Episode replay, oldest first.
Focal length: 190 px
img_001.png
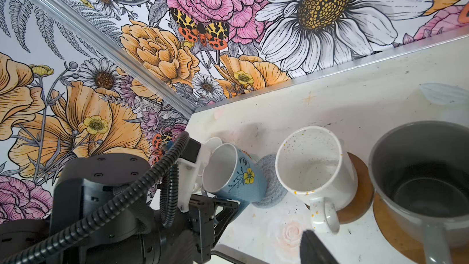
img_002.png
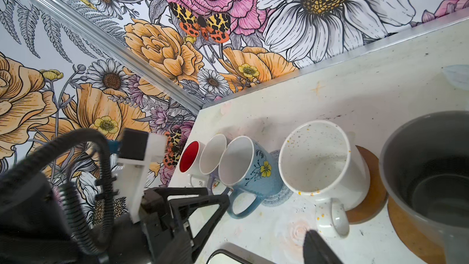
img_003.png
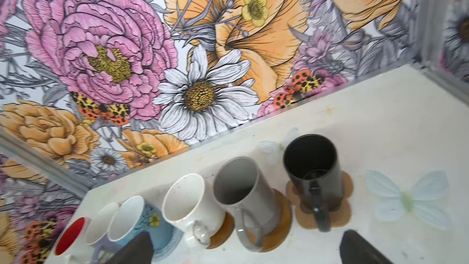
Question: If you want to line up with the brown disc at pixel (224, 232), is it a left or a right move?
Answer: left

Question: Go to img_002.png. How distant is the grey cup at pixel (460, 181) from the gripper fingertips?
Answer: about 24.5cm

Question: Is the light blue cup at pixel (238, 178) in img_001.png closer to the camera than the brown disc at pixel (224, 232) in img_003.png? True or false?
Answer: true

